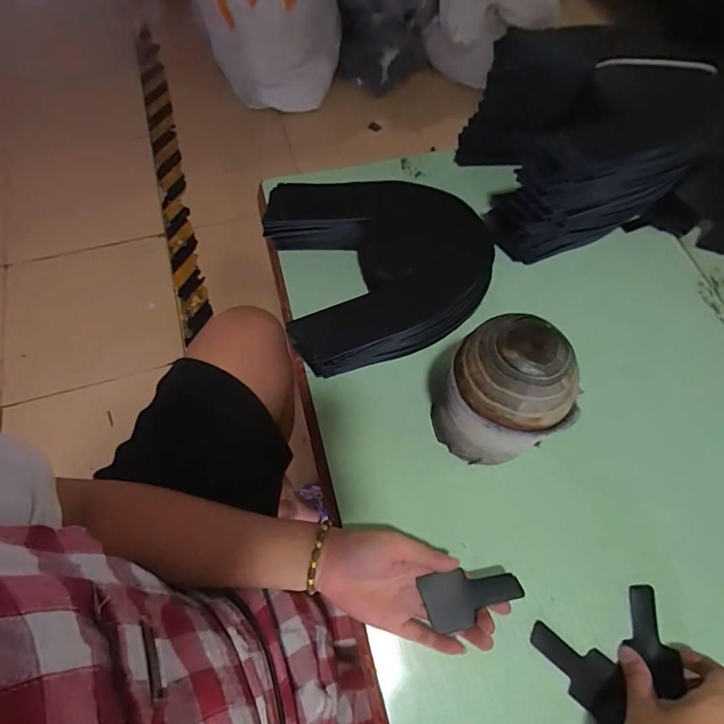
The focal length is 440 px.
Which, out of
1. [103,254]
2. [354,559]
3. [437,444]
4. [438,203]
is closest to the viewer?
[354,559]

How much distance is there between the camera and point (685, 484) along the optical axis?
1.644ft

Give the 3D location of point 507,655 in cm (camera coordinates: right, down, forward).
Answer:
(12.9, 25.9, 39.0)

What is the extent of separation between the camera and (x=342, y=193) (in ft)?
1.71

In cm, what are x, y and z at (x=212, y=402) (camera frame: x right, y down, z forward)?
(-17.2, 4.7, 50.8)

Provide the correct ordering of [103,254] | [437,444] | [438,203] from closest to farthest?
[437,444], [438,203], [103,254]

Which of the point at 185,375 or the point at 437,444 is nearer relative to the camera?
the point at 437,444

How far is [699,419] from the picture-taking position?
20.07 inches

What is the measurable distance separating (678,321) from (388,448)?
0.40 metres

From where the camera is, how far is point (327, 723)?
39.5 centimetres

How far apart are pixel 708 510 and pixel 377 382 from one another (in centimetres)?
38.9

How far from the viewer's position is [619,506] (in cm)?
52.5

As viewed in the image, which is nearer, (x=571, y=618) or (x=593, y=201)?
(x=571, y=618)

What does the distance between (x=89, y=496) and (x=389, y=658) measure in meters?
0.29

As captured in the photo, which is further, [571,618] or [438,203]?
[438,203]

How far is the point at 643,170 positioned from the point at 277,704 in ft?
1.99

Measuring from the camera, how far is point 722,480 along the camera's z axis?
0.49 meters

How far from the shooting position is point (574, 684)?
0.38 m

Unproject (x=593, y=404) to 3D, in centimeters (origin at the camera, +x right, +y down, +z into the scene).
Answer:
(28.9, 5.3, 55.1)

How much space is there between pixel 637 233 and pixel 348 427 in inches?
18.35

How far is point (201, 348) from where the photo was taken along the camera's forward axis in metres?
0.56

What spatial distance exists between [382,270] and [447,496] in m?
0.26

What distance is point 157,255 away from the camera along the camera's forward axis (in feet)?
5.03
